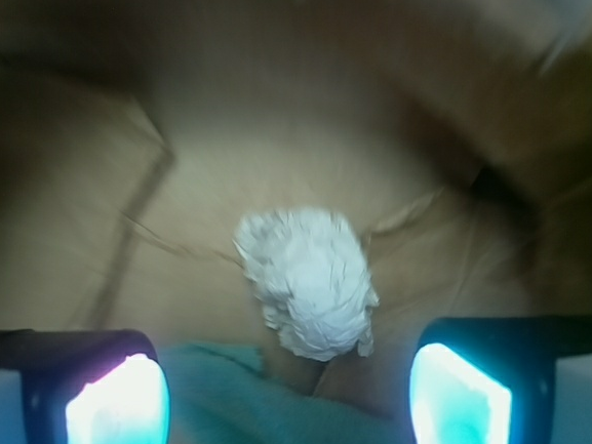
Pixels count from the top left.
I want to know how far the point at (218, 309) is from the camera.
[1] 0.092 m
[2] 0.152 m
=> [2] 0.152 m
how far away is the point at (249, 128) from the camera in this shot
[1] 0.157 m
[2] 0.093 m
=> [1] 0.157 m
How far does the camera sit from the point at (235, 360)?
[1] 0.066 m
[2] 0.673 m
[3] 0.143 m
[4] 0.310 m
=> [3] 0.143 m
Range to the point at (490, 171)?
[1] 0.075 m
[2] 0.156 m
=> [2] 0.156 m
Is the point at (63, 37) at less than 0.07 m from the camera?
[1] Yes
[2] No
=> [2] No
